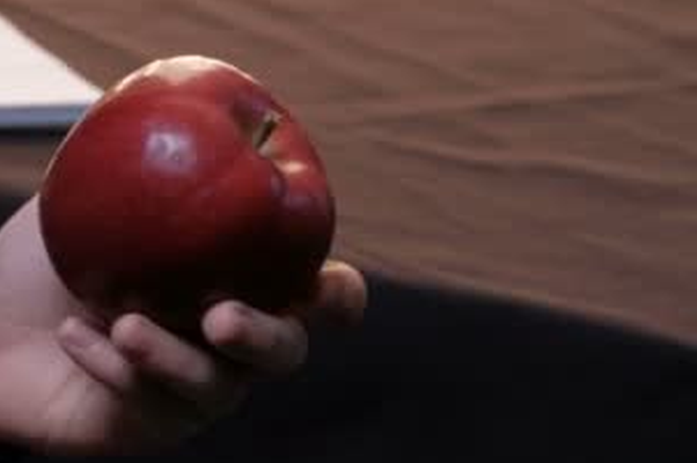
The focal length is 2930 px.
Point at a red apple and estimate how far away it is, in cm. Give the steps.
Position in the image: (186, 197)
Edge pixels: (42, 202), (329, 190)
Span in the image = sqrt((329 - 42)**2 + (202 - 190)**2) = 287 px
Physical span ~ 9.4 cm
Distance = focal length * physical span / span in the image = 2930 * 9.4 / 287 = 96.0 cm
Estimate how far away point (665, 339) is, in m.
1.060
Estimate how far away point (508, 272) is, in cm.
108.9
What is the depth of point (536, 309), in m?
1.067
